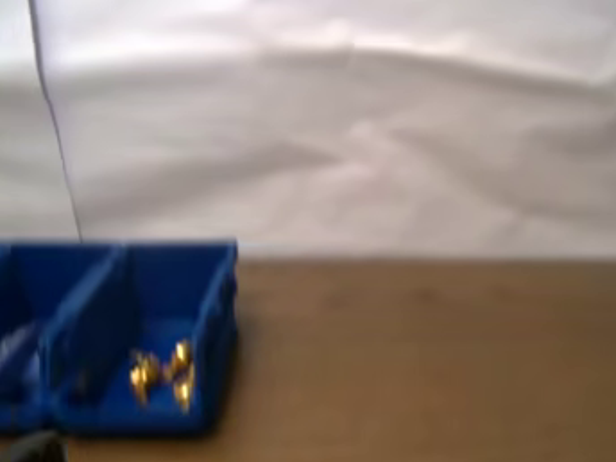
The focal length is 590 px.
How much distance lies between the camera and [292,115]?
1.916 feet

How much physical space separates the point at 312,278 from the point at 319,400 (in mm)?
197

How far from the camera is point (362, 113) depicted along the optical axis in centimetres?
57.9

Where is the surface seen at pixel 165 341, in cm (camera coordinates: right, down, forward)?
(-12.1, 9.5, 51.0)

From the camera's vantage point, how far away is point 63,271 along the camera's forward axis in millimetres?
522

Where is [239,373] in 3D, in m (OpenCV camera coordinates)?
(-0.055, 0.115, 0.472)

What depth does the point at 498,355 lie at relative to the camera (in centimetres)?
48.2

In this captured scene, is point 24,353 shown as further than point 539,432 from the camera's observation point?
Yes

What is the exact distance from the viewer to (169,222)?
642 mm

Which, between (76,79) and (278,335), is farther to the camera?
(76,79)

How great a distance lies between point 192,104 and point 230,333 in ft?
0.792

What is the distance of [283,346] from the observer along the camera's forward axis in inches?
19.89

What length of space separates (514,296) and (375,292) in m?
0.140

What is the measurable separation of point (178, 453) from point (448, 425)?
7.39 inches

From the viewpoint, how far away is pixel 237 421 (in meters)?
0.418

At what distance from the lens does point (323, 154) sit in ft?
1.966

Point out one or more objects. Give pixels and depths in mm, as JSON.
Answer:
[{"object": "gold candies", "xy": [160, 375], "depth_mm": 463}, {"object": "tray", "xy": [217, 316], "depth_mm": 426}]

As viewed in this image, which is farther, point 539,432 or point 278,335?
point 278,335
